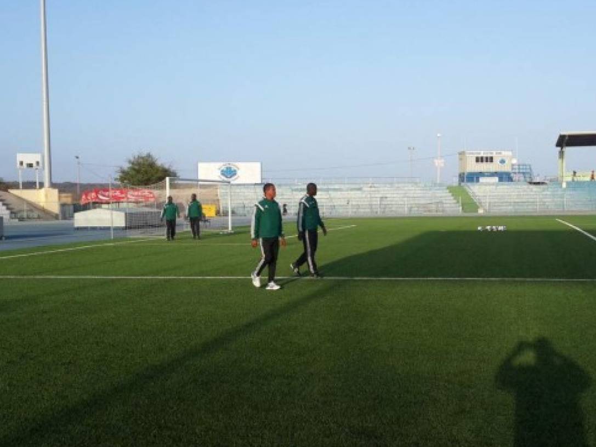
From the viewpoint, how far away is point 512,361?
669cm

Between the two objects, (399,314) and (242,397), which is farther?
(399,314)

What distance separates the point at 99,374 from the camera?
6.43m

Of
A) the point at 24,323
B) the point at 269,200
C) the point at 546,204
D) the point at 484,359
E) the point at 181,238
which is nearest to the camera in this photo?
the point at 484,359

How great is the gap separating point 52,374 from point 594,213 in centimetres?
5612

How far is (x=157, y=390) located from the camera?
5904 mm

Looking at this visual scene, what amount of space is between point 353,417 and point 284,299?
600cm

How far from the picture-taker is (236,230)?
36.3 metres

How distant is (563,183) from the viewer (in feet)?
219

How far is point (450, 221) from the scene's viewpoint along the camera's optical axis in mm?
44974

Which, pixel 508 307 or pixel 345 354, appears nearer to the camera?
pixel 345 354

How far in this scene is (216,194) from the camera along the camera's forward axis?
204 feet

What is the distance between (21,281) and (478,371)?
404 inches

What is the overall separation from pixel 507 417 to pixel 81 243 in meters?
23.2

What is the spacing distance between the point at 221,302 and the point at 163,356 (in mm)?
3675

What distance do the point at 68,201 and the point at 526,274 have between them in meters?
68.9

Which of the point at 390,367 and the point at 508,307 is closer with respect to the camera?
the point at 390,367

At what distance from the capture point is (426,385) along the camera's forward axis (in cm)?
590

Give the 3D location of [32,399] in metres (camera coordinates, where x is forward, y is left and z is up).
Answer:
(5.69, 2.11, -1.39)

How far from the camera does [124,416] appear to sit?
5225 millimetres

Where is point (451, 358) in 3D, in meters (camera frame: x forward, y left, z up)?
(6.85, -1.47, -1.30)

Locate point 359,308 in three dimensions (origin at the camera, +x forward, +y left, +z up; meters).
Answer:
(9.97, -0.86, -1.19)

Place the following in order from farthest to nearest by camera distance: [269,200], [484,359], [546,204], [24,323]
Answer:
[546,204], [269,200], [24,323], [484,359]
